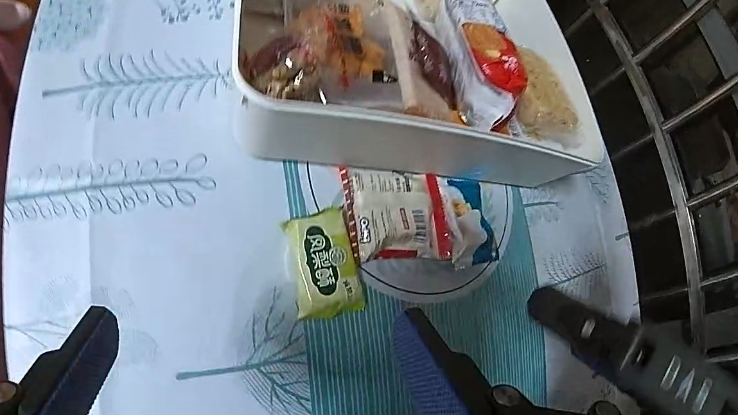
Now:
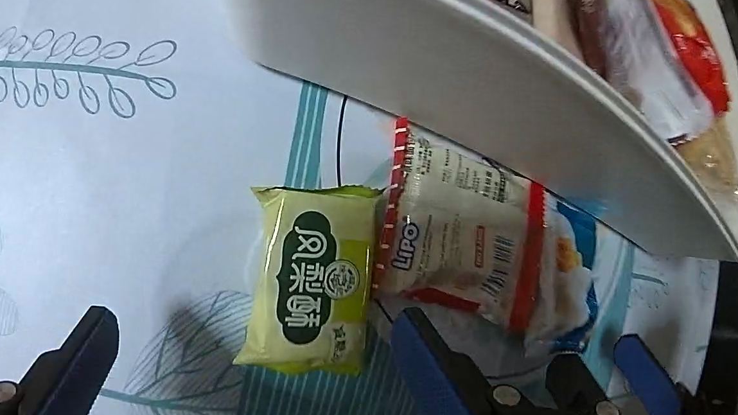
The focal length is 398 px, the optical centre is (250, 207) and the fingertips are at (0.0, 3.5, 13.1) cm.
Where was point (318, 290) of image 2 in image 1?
[328, 264]
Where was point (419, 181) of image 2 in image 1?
[360, 195]
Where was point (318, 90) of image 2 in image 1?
[291, 163]
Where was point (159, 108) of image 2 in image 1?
[210, 195]
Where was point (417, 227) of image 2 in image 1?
[367, 218]
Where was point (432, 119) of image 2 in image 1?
[358, 160]
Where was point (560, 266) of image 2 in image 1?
[457, 214]
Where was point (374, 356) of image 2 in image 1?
[368, 296]
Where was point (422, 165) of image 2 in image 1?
[359, 186]
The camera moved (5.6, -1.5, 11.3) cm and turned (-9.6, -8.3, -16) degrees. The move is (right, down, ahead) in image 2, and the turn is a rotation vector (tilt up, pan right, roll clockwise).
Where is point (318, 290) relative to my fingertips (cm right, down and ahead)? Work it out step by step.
Match in image 1: (328, 264)
Lens distortion: small
With the camera's turn undone = (328, 264) rotated by (9.6, 8.3, 16) degrees = (378, 226)
Disparity in y = 226 − 290 = -64 px
Pixels from centre = 226 − 207 = 19 px
Depth = (focal length × move down − pixels from centre × move ahead) ÷ disparity = (398 × (-1.5) − 19 × 11.3) ÷ (-64) = (-597 − 214.7) ÷ (-64) = -811.7 ÷ (-64) = 12.7 cm
Right of the camera = (x − centre x) × depth ÷ focal length = (318 − 250) × 12.7 ÷ 398 = 2.2 cm
Down from the camera = (y − centre y) × depth ÷ focal length = (290 − 207) × 12.7 ÷ 398 = 2.6 cm
Offset = (right, down, depth) − fingertips = (2.2, 2.6, 12.7) − (0.0, 3.5, 13.1) = (2.2, -0.9, -0.4) cm
Between the fingers? maybe
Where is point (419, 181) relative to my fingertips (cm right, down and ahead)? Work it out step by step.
Match in image 1: (360, 195)
Lens distortion: too large to triangulate
Depth by eye ≈ 13.9 cm
Right of the camera ≈ 6.3 cm
Down from the camera ≈ -1.0 cm
Offset = (right, down, depth) − fingertips = (6.3, -1.0, 13.9) − (0.0, 3.5, 13.1) = (6.3, -4.5, 0.8) cm
Between the fingers? no
